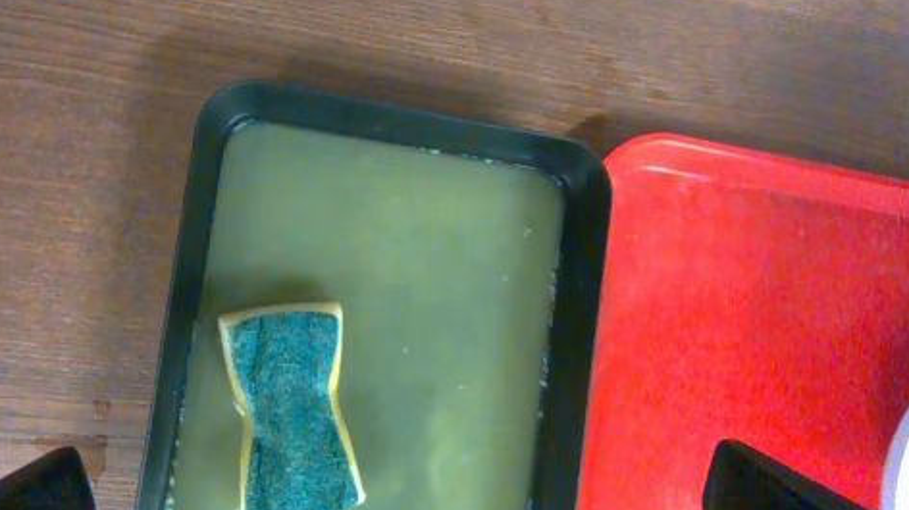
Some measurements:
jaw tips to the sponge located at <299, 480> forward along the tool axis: 12.8 cm.
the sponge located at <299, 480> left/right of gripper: Left.
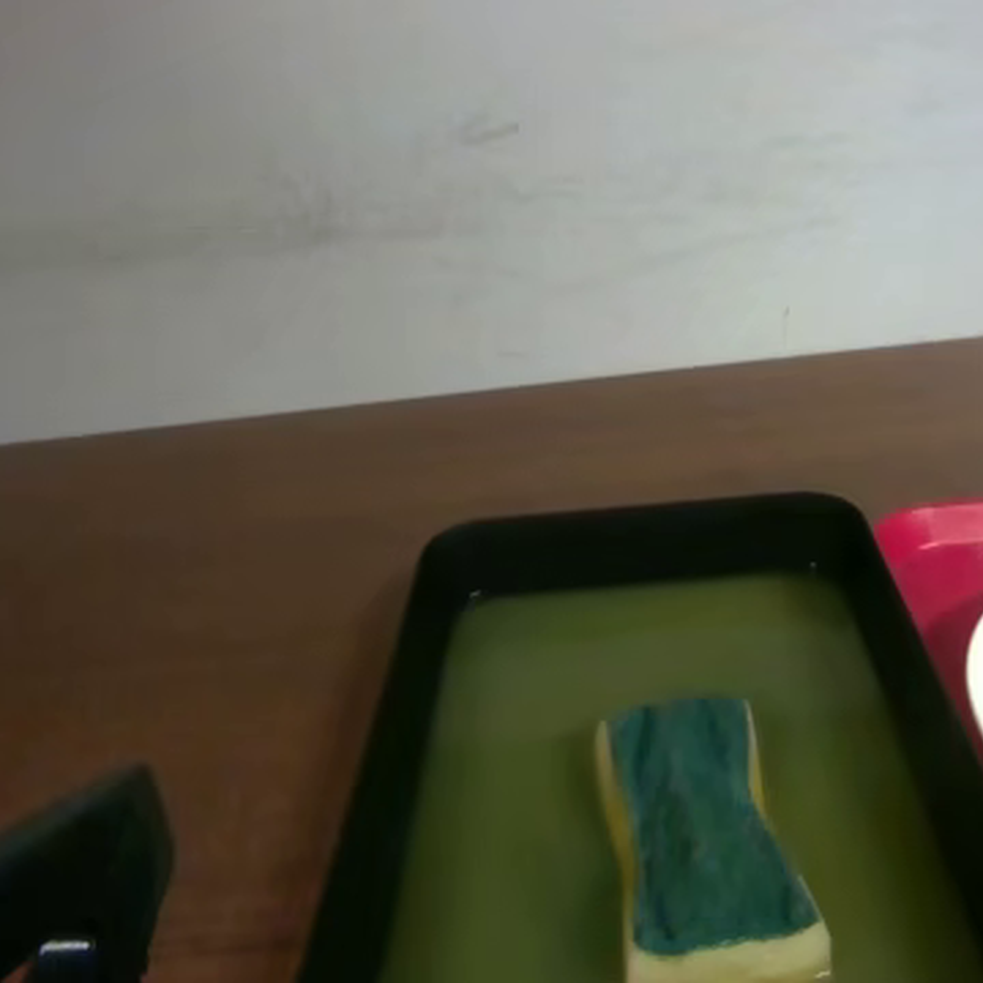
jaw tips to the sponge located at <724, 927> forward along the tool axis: 8.6 cm.
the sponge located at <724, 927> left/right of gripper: Right.
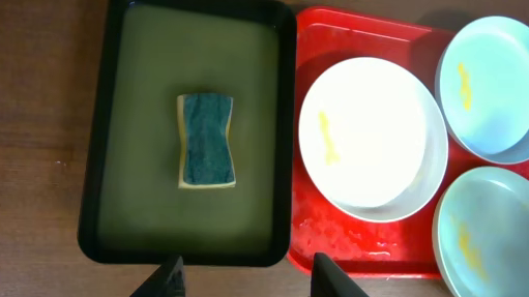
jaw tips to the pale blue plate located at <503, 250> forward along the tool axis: 24.3 cm.
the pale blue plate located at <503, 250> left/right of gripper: Right.
